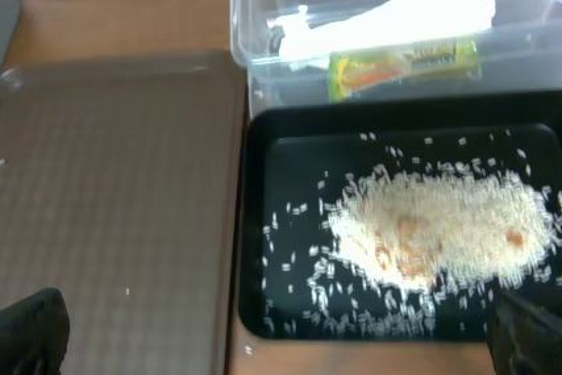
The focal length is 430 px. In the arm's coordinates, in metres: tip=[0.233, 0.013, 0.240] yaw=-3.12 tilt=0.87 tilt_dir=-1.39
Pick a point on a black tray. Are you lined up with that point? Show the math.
Black tray: at (307, 148)
Where the gripper would land if lowered vertically: (334, 356)
Gap right in the image ≈ -0.015 m
Gap up in the image ≈ 0.174 m
Image right, in the arm's axes = (cos(yaw), sin(yaw)) = (cos(-3.12), sin(-3.12)) = (-1.000, -0.022)
Image up, in the arm's axes = (-sin(yaw), cos(yaw)) = (0.022, -1.000)
Move = gap right · image right + gap up · image up = -0.015 · (-1.000, -0.022) + 0.174 · (0.022, -1.000) = (0.019, -0.174) m
Target = tip + move = (0.233, 0.013) + (0.019, -0.174) = (0.252, -0.161) m
Distance to move = √(0.019² + (-0.174)²) = 0.175 m
Lined up (within 0.02 m)? 0.175 ≥ 0.02, so no
